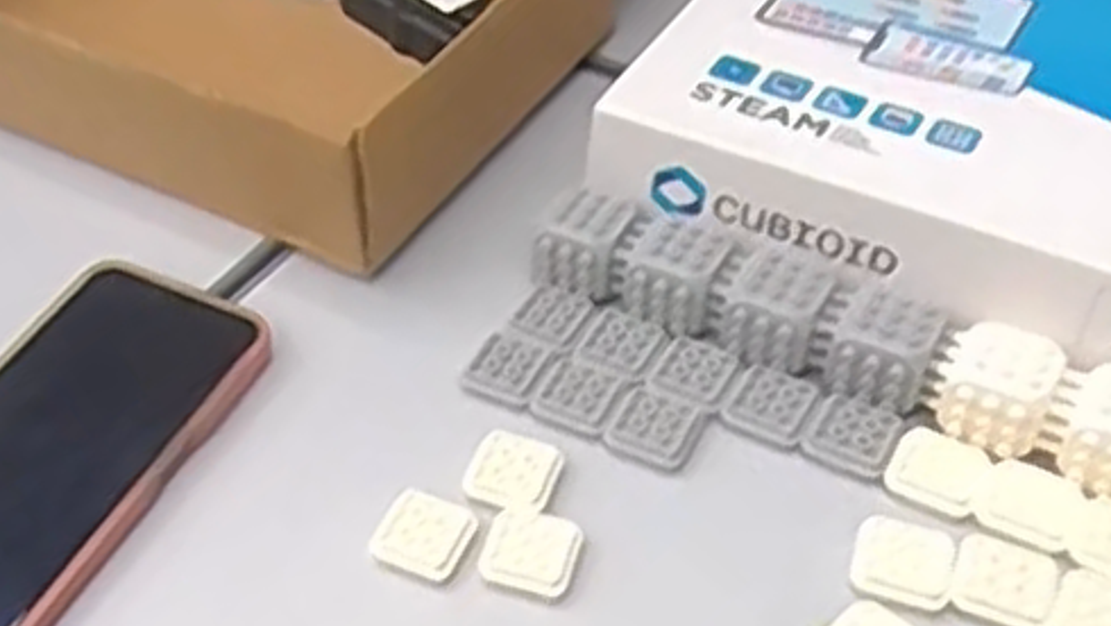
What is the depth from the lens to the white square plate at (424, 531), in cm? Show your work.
Edges: (382, 515), (465, 556)
True span parallel to the image plane ≈ 2.9 cm
Span in pixels = √((465 - 382)² + (556 - 515)²) = 93 px
Focal length ≈ 1390 px
Distance from the camera = focal length × true span / span in pixels = 1390 × 2.9 / 93 = 43.3 cm
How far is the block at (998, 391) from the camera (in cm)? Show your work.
Edges: (1020, 329), (971, 445)
True span parallel to the image plane ≈ 4.1 cm
Span in pixels = √((1020 - 971)² + (445 - 329)²) = 126 px
Distance from the camera = focal length × true span / span in pixels = 1390 × 4.1 / 126 = 45.2 cm
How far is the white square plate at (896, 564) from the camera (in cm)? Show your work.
Edges: (852, 551), (953, 576)
True span parallel to the image plane ≈ 3.2 cm
Span in pixels = √((953 - 852)² + (576 - 551)²) = 104 px
Distance from the camera = focal length × true span / span in pixels = 1390 × 3.2 / 104 = 42.8 cm
